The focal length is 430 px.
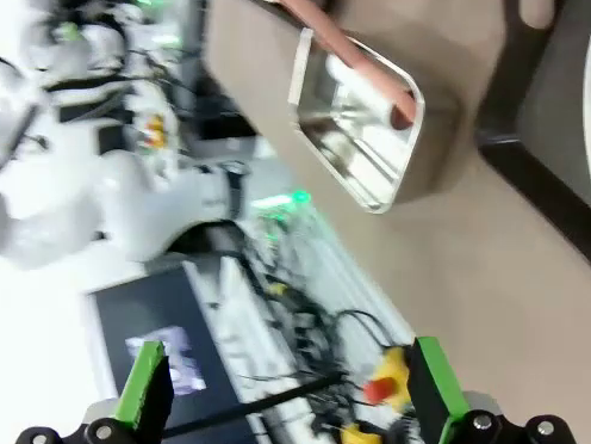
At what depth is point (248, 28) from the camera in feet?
2.203

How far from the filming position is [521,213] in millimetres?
297

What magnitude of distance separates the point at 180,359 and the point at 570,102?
1.084 meters

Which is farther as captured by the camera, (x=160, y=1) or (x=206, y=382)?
(x=160, y=1)

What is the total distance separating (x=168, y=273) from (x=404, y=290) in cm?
100.9

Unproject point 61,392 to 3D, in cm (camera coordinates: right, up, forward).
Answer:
(-147.2, -104.9, 228.7)

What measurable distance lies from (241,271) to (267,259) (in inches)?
6.08

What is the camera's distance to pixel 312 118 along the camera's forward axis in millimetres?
473

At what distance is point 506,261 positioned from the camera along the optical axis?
12.42 inches

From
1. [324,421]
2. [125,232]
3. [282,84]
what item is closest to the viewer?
[282,84]

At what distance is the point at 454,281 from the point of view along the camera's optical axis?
14.59 inches

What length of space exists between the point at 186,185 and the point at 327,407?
0.568m

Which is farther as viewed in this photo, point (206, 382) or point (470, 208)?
point (206, 382)

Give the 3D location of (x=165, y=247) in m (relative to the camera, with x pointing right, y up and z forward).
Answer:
(-0.257, -0.049, 0.826)

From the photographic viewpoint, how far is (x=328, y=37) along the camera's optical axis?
31.8 centimetres

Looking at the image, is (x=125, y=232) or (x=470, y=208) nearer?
(x=470, y=208)

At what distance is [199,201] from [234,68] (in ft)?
0.878

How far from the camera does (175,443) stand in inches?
36.45

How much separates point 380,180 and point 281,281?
0.665 metres

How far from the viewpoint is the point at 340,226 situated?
52.9 cm

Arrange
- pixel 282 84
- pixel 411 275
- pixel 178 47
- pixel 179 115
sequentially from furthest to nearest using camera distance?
pixel 179 115
pixel 178 47
pixel 282 84
pixel 411 275

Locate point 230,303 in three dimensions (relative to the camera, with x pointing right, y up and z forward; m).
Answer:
(-0.206, -0.258, 1.346)

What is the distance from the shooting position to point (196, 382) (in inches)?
41.49
